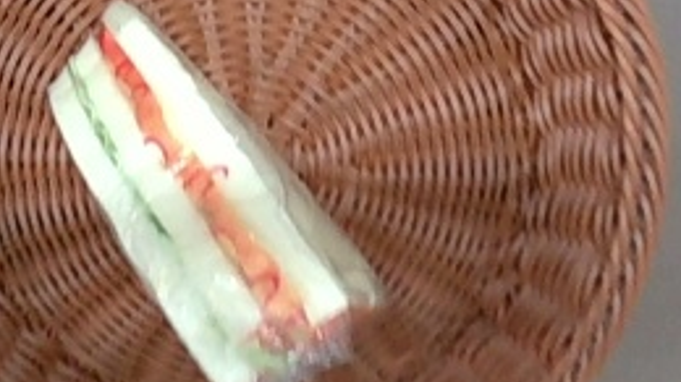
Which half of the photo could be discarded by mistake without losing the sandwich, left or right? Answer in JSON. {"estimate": "right"}
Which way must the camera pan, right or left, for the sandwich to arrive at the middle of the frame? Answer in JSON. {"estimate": "left"}
